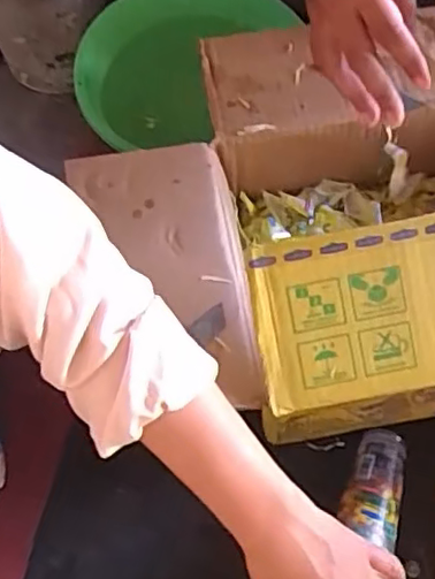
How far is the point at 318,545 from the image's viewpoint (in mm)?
424

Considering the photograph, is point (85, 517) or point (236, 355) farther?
point (85, 517)

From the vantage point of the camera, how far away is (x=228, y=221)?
0.568 meters

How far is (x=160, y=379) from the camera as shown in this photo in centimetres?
39.2

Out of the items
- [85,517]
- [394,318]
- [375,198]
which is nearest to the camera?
[394,318]

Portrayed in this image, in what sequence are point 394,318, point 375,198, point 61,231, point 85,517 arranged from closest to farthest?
point 61,231
point 394,318
point 85,517
point 375,198

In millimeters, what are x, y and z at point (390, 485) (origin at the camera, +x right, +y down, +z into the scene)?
(134, 151, 539)

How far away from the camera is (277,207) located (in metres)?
0.666

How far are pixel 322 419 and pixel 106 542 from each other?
0.204m

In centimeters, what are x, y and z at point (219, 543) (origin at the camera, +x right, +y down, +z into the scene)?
(0.2, 20.9, 58.8)

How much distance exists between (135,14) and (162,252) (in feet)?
1.055

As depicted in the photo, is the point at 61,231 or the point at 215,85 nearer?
the point at 61,231

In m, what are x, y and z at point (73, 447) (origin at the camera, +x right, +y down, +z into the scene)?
(-0.118, 0.130, 0.594)

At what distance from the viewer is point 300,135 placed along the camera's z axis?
0.594 m

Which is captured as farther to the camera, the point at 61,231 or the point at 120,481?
the point at 120,481

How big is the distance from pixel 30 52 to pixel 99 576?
1.212 metres

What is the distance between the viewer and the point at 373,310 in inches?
19.26

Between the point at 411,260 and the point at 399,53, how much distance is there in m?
0.140

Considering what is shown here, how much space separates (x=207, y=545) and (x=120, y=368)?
0.860 ft

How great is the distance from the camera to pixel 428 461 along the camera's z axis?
0.635 m

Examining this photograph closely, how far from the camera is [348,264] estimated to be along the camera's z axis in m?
0.484

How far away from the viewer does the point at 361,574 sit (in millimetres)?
435

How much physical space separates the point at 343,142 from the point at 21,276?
34.3 cm
